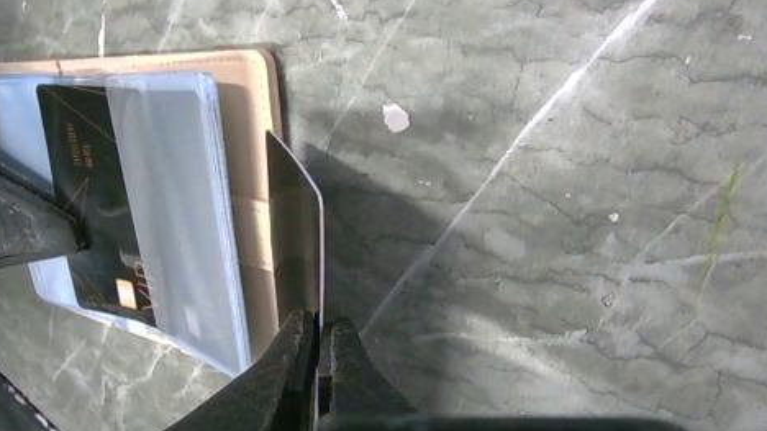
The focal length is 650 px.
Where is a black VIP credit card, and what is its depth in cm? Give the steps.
Position in the image: (112, 285)
Opposite edges: (67, 86), (118, 315)
Size in pixels = √((118 − 67)² + (315 − 86)²) = 235 px
Actual size ≈ 8.5 cm
Depth = focal length × actual size ÷ size in pixels = 650 × 8.5 ÷ 235 = 23.5 cm
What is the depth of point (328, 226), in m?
0.179
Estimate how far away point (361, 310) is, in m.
0.181
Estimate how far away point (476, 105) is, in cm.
14.3
